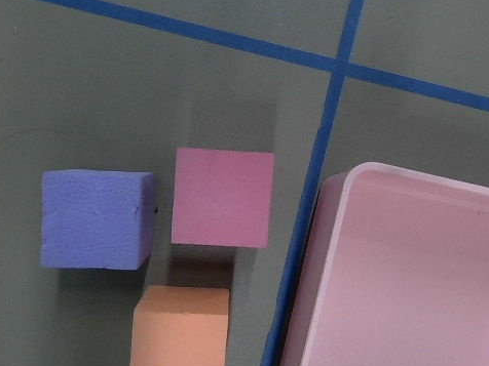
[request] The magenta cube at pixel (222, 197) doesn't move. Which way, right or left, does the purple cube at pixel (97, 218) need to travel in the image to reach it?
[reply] Right
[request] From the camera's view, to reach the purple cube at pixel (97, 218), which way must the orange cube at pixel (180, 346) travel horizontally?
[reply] Left
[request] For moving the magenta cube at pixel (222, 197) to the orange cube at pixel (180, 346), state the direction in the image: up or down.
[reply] Down
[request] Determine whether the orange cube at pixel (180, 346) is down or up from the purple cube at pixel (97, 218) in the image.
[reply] Down
